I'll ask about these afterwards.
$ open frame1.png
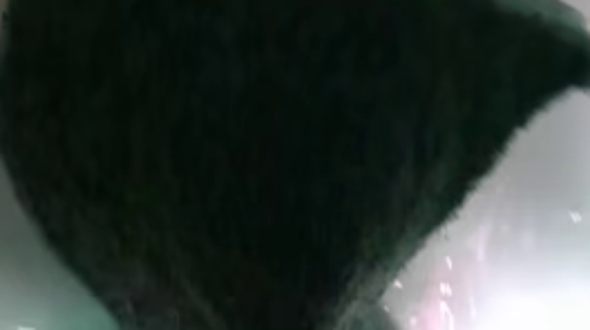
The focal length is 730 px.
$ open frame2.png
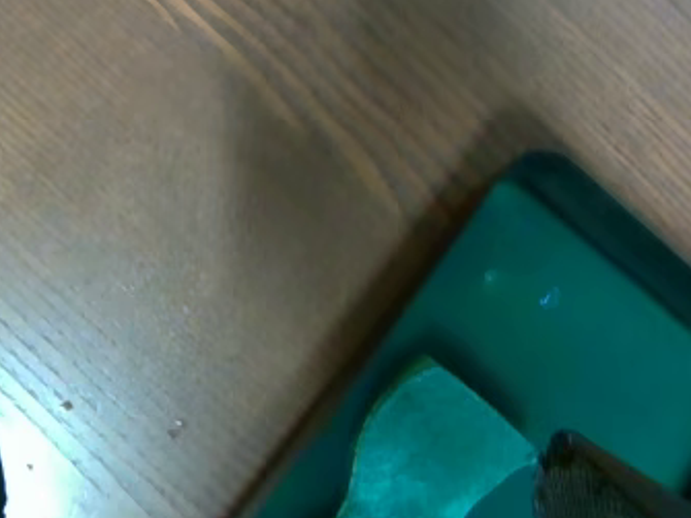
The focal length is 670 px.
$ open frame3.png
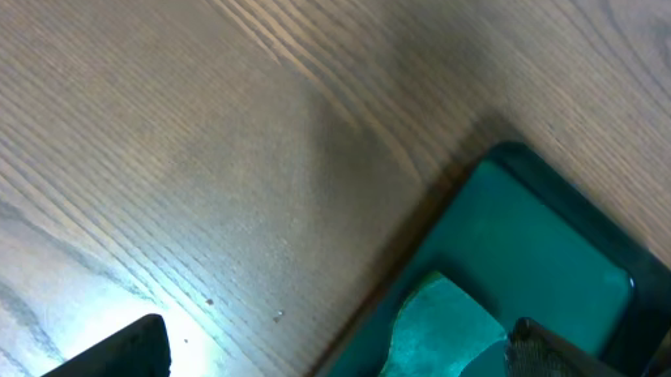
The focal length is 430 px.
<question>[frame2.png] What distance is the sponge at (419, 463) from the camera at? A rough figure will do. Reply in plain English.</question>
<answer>In camera coordinates, the sponge at (419, 463) has a depth of 292 millimetres.</answer>
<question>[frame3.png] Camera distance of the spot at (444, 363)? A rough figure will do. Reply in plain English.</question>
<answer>Along the camera's viewing axis, the spot at (444, 363) is 281 millimetres out.</answer>
